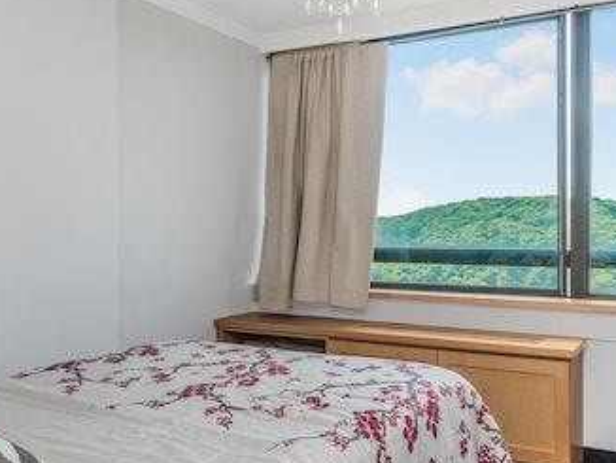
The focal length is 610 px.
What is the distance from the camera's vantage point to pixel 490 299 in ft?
11.4

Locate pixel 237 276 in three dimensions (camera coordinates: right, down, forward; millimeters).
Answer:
(-464, 308, 4243)

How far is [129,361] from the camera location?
2.37 meters

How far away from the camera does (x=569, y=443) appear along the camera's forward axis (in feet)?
9.27

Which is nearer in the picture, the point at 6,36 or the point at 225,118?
the point at 6,36

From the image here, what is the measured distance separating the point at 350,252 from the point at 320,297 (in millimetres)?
378

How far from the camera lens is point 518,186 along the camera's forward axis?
353cm

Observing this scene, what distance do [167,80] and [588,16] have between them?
242 centimetres

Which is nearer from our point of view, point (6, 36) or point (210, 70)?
point (6, 36)

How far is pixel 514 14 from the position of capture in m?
3.41

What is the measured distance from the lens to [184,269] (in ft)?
12.5

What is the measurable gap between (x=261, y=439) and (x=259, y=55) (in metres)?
3.42

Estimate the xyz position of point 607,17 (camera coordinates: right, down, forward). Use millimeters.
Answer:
(1662, -1182, 3230)

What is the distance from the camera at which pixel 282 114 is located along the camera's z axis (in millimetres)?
4230

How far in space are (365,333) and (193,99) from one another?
5.79 feet

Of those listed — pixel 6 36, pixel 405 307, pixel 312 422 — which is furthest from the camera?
pixel 405 307

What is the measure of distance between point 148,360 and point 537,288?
7.30ft

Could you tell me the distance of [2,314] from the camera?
2668mm

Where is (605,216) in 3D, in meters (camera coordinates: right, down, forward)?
(1.66, -0.08, 3.25)

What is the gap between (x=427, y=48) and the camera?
12.8ft

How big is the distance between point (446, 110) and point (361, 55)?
2.14 feet

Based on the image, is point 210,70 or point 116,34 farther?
point 210,70

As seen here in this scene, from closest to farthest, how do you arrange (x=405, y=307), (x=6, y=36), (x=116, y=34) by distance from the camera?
(x=6, y=36)
(x=116, y=34)
(x=405, y=307)
